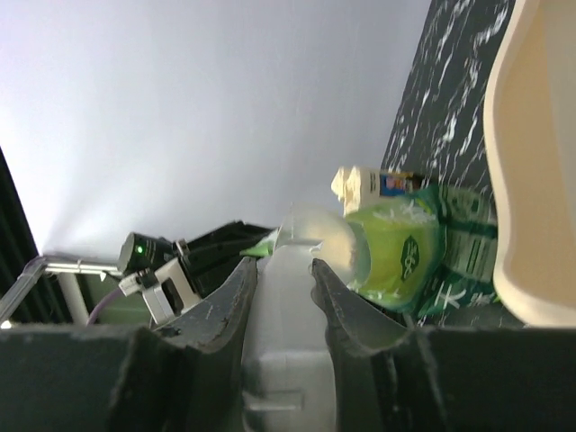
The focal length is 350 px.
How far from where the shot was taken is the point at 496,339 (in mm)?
33

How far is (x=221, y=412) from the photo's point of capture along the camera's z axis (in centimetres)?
6.8

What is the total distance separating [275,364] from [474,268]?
33.8 cm

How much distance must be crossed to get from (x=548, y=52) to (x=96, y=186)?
0.965 metres

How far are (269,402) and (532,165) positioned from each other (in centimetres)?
21.4

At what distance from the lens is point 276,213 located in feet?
3.164

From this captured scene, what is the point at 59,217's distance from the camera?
0.978 meters

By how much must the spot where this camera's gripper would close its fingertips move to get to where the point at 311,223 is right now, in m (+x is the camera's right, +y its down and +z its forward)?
(0.013, -0.017, 0.042)

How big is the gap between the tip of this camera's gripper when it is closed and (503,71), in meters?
0.193

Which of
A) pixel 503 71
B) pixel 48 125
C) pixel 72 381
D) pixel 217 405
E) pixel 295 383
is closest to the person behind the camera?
pixel 72 381

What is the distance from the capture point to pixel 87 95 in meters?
0.776

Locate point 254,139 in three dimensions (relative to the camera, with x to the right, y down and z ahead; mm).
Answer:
(-88, -191, 836)

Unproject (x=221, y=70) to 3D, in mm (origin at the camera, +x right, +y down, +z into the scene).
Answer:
(-148, -316, 742)

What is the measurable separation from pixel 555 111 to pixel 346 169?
0.445 m

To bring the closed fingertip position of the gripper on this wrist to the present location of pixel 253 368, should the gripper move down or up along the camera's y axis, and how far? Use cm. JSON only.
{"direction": "down", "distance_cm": 2.0}

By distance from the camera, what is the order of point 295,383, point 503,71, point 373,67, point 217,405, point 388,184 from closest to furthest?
point 217,405 < point 295,383 < point 503,71 < point 388,184 < point 373,67

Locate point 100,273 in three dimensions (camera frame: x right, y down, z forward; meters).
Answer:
(-0.597, 0.166, 1.092)

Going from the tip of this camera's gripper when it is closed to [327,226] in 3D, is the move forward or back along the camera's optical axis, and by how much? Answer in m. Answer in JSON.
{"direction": "forward", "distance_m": 0.043}

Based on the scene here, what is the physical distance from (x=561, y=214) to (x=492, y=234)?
162mm

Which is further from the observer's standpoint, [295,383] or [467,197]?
[467,197]

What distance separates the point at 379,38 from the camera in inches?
27.63

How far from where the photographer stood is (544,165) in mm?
221

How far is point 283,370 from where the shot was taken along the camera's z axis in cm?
9.3

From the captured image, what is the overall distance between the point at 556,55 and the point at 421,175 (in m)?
0.381

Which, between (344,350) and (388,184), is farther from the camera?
(388,184)

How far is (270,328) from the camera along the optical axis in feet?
0.350
